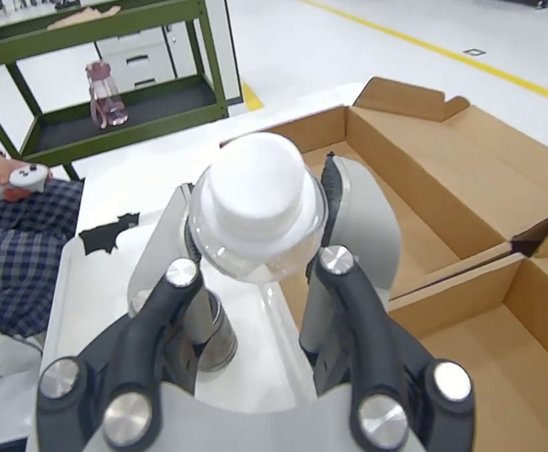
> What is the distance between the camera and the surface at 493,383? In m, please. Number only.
0.296
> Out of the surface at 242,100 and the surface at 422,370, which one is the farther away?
surface at 242,100
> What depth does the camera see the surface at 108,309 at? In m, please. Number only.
0.408
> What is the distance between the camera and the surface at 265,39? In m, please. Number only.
2.818
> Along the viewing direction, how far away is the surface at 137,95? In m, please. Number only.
1.212
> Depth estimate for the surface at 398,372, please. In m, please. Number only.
0.070
